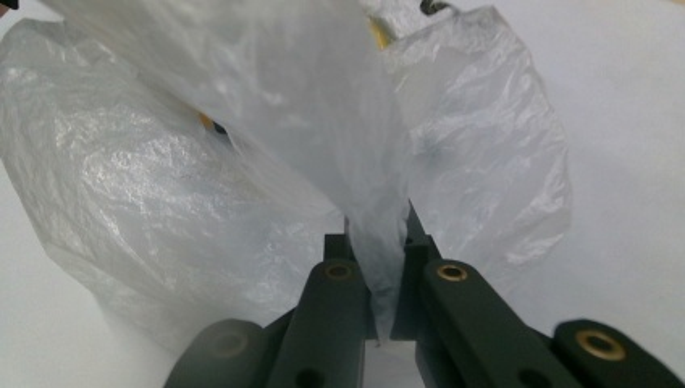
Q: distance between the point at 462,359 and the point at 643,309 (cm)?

About 13.1 centimetres.

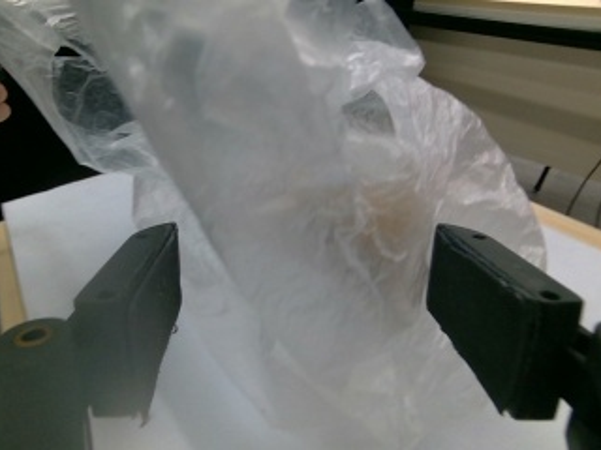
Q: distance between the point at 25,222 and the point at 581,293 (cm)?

About 60.8 centimetres.

